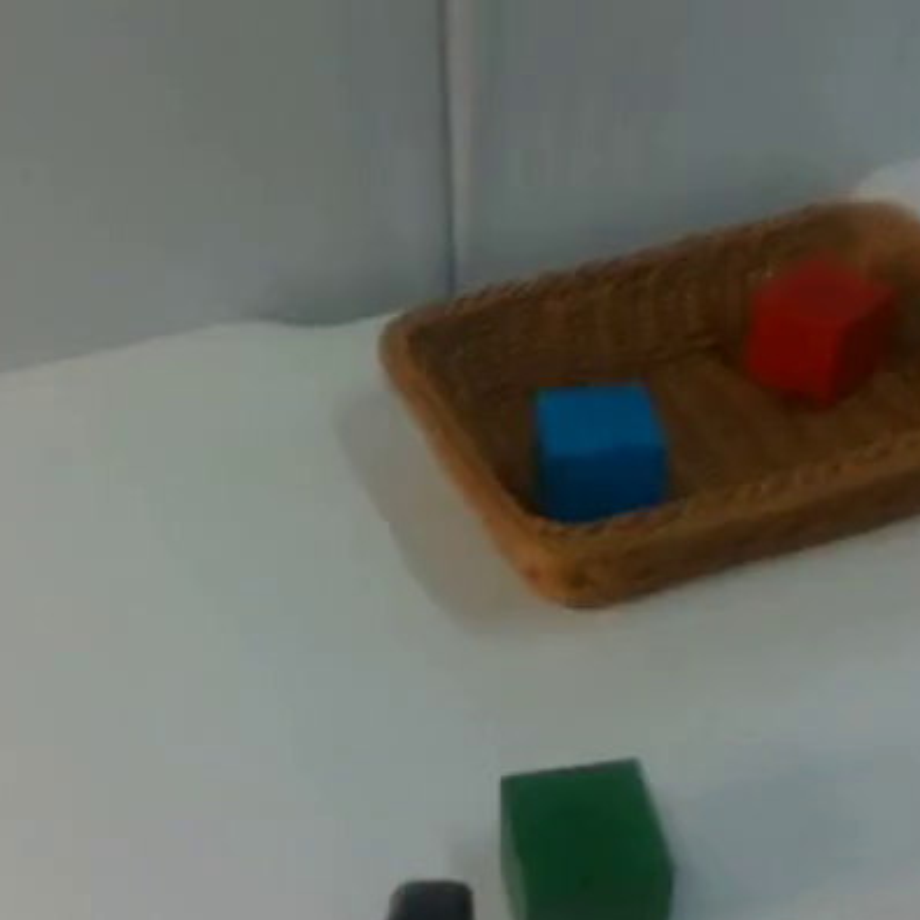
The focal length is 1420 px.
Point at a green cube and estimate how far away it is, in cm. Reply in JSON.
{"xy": [590, 867], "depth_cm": 46.1}
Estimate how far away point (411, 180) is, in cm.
78.8
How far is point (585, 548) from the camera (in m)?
0.556
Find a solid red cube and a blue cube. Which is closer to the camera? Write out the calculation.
Solid red cube: pixel (823, 320), depth ~ 67.0 cm
Blue cube: pixel (599, 436), depth ~ 60.8 cm
Depths: 60.8 < 67.0
Closer to the camera: blue cube
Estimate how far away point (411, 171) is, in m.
0.785
